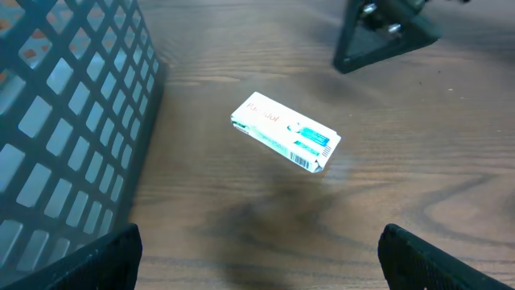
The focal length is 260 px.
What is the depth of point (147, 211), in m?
0.30
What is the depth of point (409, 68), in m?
0.38
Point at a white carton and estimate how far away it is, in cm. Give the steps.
Position in the image: (302, 140)
Endpoints: (273, 148), (295, 111)
Size in the image = √((295 - 273)² + (148 - 111)²) = 43 px
True size ≈ 5.3 cm
Depth = focal length · true size / size in the image = 260 · 5.3 / 43 = 32.0 cm
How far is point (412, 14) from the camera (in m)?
0.16
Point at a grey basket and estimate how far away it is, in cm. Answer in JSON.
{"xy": [83, 69], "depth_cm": 20.4}
